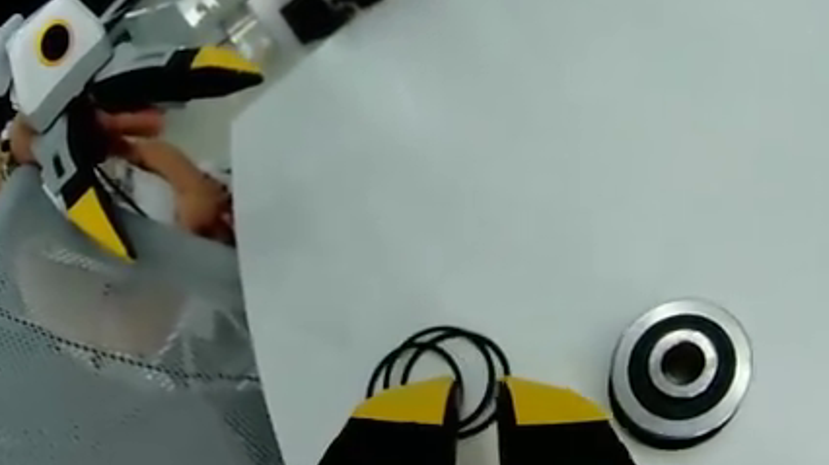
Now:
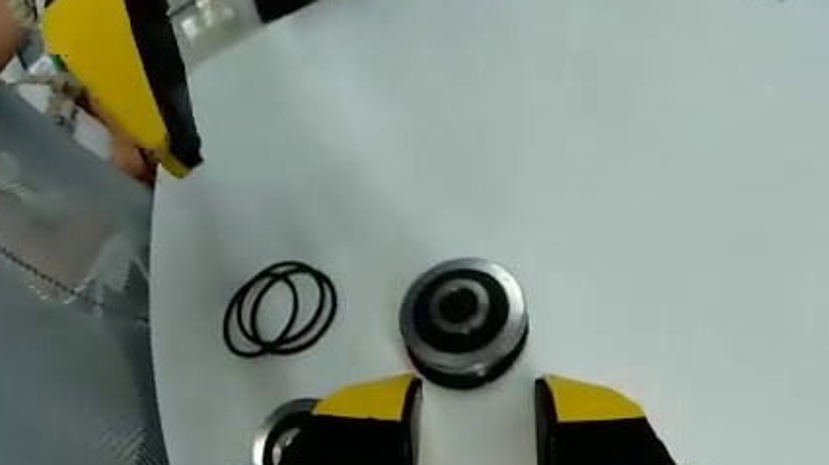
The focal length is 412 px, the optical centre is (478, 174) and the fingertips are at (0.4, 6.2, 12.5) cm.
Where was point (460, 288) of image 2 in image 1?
[680, 341]
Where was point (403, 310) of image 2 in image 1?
[614, 369]
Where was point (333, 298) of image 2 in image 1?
[503, 363]
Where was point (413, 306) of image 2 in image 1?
[627, 365]
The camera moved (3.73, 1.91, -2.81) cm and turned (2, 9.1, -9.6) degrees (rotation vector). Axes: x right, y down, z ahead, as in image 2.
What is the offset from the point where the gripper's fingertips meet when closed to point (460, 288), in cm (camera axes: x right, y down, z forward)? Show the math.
In image 1: (680, 341)
Lens distortion: too large to triangulate
Estimated depth: about 13.2 cm
Right of the camera = (x - centre x) * depth / focal length = (460 - 478) * 13.2 / 412 = -0.6 cm
Down from the camera = (y - centre y) * depth / focal length = (288 - 174) * 13.2 / 412 = 3.7 cm
From the fingertips = (right, down, depth) - fingertips = (-0.6, 3.7, 13.2) - (0.4, 6.2, 12.5) = (-1.0, -2.5, 0.7) cm
Between the fingers? no
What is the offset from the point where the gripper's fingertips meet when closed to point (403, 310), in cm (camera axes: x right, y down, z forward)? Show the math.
In image 1: (614, 369)
Lens distortion: too large to triangulate
Estimated depth: about 13.2 cm
Right of the camera: about -2.5 cm
Down from the camera: about 4.6 cm
From the fingertips = (right, down, depth) - fingertips = (-2.5, 4.6, 13.2) - (0.4, 6.2, 12.5) = (-2.9, -1.6, 0.7) cm
Between the fingers? maybe
